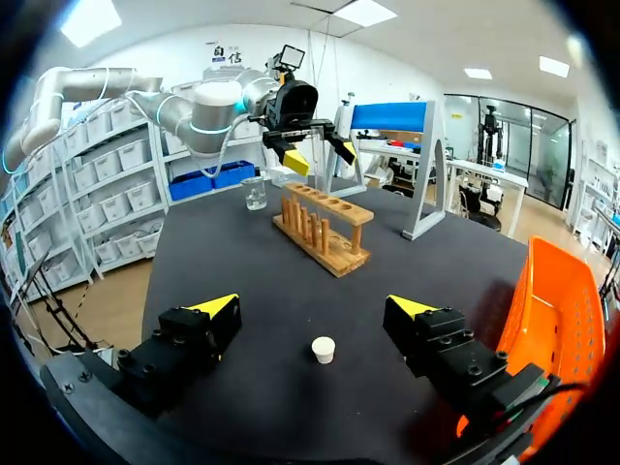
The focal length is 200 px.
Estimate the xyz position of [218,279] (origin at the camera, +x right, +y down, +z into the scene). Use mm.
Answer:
(-154, 86, 297)

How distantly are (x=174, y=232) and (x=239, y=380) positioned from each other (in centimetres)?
45.7

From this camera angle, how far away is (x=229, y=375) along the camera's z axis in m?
0.154

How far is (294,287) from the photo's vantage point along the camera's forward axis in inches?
10.96

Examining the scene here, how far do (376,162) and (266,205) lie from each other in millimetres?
3212

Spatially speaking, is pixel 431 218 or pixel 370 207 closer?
pixel 431 218

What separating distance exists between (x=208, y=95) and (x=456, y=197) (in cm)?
366.3

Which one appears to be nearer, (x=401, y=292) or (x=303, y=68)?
(x=401, y=292)

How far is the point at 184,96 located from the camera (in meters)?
1.268

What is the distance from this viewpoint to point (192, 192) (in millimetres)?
1617

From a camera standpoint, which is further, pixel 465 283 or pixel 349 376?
pixel 465 283

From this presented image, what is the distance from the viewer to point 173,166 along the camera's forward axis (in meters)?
1.855

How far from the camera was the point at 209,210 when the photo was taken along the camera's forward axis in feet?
1.919

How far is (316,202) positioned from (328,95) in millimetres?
2922

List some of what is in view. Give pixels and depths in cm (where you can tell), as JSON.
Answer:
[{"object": "glass beaker", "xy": [255, 193]}, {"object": "rack", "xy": [325, 232], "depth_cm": 30.4}, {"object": "stopper", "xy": [323, 350], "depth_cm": 16.1}]

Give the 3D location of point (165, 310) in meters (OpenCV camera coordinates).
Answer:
(-0.221, 0.125, 0.225)

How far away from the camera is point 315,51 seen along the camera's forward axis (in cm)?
215.7

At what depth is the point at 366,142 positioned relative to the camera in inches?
90.72
